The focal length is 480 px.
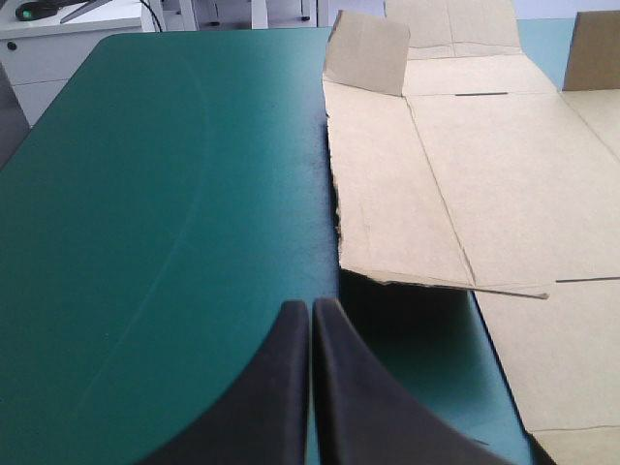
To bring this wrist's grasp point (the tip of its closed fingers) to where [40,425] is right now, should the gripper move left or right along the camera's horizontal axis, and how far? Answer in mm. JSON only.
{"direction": "left", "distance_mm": 154}

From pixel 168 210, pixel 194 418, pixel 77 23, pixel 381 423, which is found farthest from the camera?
pixel 77 23

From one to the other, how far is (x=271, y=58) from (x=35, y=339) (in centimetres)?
46.3

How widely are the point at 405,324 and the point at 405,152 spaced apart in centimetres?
19.7

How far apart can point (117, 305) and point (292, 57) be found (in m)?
0.43

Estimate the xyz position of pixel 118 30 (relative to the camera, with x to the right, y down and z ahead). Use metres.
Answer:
(-0.559, -0.533, 1.442)

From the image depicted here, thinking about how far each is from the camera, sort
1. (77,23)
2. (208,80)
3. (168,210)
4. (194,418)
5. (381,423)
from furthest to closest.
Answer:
(77,23), (208,80), (168,210), (194,418), (381,423)

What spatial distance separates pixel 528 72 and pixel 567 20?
0.20 metres

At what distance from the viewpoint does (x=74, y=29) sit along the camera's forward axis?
4.621 feet

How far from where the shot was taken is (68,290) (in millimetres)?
354

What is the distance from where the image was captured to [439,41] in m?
0.63

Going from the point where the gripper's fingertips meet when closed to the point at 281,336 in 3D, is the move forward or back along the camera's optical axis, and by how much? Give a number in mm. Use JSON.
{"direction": "back", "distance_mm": 24}

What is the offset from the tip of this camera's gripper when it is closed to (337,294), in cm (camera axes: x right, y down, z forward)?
(2.1, 3.0, 22.2)

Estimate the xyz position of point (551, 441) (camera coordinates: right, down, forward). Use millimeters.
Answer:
(133, 126, 262)

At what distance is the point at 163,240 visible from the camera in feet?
1.28

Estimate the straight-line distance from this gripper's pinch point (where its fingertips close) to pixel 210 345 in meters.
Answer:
0.21

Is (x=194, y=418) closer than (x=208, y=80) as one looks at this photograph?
Yes

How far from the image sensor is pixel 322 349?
9.2 cm

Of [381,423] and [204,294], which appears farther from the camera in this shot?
[204,294]

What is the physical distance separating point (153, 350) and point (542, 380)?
9.48 inches

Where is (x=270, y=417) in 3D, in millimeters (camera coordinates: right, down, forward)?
(-5, 30, 69)

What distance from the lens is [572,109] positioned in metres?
0.53

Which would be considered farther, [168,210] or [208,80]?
[208,80]

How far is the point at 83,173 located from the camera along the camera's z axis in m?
0.46

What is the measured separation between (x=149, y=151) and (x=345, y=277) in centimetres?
25.7

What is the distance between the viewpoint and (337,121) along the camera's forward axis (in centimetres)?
48.9

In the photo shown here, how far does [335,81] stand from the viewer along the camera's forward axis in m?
0.55
